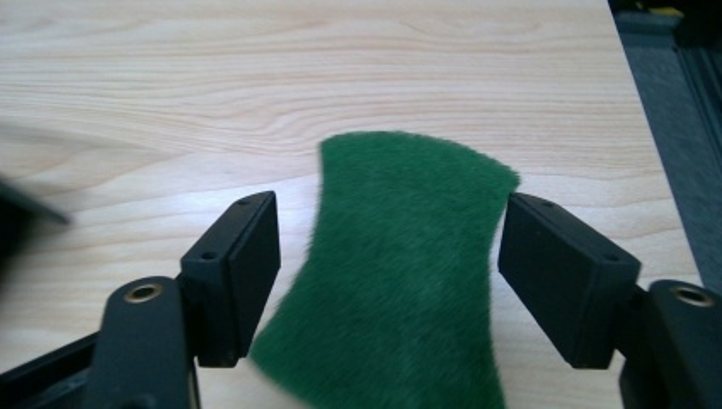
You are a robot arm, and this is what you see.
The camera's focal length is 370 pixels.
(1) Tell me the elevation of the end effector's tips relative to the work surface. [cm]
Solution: around 3.9 cm
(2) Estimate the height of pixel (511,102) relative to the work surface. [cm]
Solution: around 0.0 cm
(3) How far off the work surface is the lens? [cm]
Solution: around 14.2 cm
